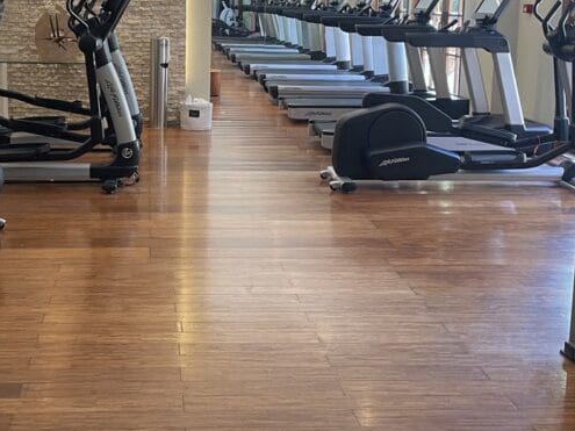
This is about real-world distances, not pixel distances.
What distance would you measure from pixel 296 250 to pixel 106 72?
5.93ft

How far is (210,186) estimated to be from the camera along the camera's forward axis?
559 cm

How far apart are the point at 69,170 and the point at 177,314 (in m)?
2.39

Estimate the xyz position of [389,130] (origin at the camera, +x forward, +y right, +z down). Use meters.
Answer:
(5.56, 0.65, -0.55)

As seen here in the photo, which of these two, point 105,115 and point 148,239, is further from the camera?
point 105,115

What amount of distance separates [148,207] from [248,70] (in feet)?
23.9

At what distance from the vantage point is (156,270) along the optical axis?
390 cm

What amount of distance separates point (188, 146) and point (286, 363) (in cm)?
413

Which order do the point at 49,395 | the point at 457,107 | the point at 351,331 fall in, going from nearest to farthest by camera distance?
1. the point at 49,395
2. the point at 351,331
3. the point at 457,107

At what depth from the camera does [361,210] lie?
5.16 m

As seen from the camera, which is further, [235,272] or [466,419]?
[235,272]

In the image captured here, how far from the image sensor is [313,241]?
4.48 m

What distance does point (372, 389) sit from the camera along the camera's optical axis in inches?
113

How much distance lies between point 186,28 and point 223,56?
8710 mm

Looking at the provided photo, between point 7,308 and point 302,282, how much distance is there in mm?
1277

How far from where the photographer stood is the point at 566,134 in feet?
19.2

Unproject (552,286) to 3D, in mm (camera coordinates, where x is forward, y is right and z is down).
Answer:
(3971, 1153, 301)

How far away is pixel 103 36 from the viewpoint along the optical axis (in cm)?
513

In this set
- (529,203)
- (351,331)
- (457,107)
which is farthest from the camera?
(457,107)

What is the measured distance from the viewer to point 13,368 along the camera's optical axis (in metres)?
2.84

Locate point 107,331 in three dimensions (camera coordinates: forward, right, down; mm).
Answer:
(3182, -674, 434)

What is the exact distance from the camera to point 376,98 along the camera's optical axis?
21.3 feet

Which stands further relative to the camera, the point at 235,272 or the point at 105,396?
the point at 235,272
